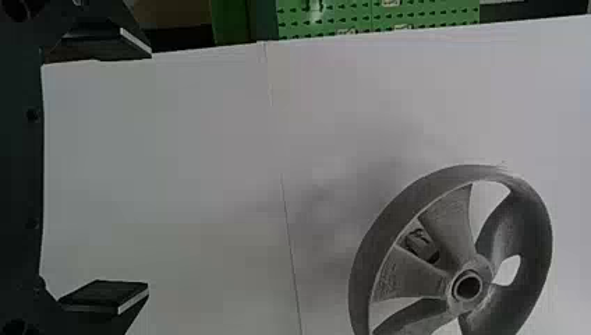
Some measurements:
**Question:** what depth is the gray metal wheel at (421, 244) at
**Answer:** I'd say 432 mm.

